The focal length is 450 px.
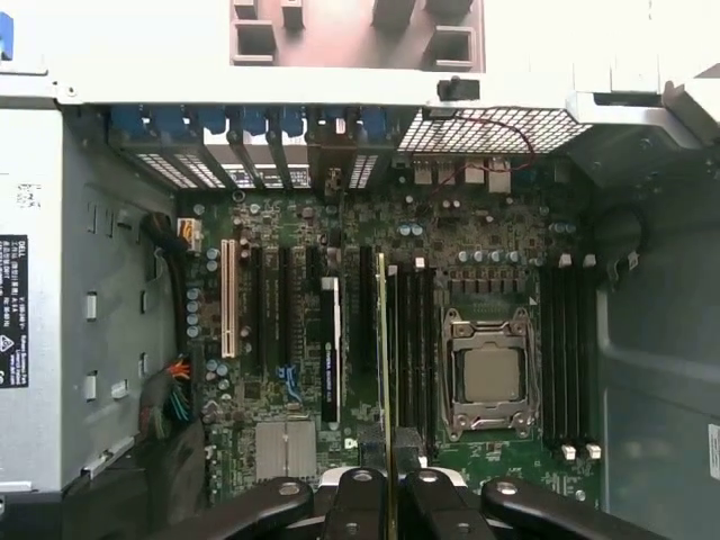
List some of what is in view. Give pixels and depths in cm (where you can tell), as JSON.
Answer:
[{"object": "processor socket", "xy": [487, 374], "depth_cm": 34.3}, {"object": "stick", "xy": [383, 371]}]

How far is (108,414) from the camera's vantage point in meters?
0.229

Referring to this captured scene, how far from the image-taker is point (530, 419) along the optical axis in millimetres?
348

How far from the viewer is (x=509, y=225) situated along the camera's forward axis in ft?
1.166

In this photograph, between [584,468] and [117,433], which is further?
[584,468]

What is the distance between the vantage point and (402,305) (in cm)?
34.4

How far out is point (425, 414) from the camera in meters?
0.343

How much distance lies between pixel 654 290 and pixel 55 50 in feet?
1.580

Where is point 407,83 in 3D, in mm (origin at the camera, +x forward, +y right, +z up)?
(197, 22, 86)

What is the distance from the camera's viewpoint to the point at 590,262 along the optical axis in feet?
1.116

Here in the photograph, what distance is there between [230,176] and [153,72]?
0.109 m

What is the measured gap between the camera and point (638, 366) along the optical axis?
1.034ft

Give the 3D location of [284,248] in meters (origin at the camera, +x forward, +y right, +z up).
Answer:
(0.333, -0.055, 0.021)

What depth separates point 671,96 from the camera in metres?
0.220

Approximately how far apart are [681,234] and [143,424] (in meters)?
0.348

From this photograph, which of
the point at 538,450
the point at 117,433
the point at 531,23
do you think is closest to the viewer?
the point at 117,433

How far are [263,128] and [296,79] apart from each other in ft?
0.139

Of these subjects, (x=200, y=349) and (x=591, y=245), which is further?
(x=591, y=245)
